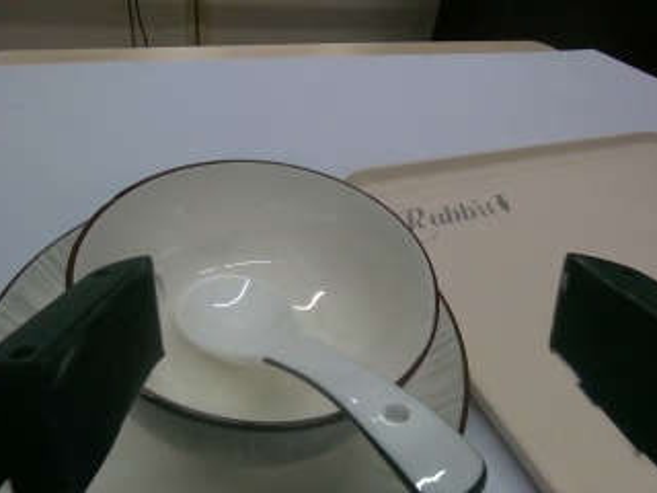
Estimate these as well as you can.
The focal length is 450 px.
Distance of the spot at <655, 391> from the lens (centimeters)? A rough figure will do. About 7cm.
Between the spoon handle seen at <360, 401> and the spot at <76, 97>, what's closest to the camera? Going with the spoon handle seen at <360, 401>.
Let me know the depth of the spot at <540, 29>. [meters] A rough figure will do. Approximately 1.32m.
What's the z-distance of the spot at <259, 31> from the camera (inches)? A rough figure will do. Around 60in.
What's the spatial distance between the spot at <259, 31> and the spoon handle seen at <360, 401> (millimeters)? Estimated: 1629mm.
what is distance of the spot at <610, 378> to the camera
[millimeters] Approximately 81mm.
